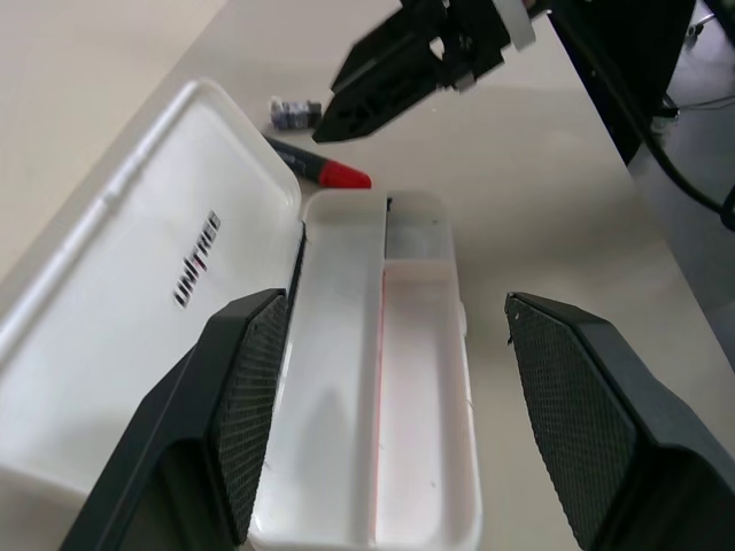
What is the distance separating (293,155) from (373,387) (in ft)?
0.605

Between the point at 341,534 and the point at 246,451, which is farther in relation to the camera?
the point at 341,534

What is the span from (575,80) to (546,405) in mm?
363

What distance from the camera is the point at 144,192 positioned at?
162 millimetres

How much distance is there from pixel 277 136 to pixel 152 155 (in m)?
0.186

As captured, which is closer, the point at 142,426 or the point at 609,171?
the point at 142,426

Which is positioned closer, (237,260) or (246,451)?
(246,451)

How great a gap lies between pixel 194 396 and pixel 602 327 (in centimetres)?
6.5

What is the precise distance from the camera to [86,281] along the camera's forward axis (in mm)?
134

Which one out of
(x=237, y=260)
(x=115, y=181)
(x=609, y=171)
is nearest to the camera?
(x=115, y=181)

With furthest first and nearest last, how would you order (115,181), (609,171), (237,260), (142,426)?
(609,171) > (237,260) > (115,181) > (142,426)

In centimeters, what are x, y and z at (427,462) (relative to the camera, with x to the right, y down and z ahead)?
(2.4, 7.3, 17.8)

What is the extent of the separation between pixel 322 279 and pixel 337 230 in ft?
0.126

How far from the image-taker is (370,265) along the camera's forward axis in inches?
9.51

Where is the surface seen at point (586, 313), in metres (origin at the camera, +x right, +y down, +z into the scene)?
(0.040, 0.007, 0.081)

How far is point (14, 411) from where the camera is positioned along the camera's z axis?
4.32 inches

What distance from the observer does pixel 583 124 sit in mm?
323

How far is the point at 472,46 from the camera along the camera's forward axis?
0.195 metres

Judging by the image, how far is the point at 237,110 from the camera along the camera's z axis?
0.729 ft

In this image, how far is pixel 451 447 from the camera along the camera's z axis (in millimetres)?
179

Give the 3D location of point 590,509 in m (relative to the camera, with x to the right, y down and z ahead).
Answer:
(0.034, 0.035, 0.067)

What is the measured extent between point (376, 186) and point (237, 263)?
12.5cm

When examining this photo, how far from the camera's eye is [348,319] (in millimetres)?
220
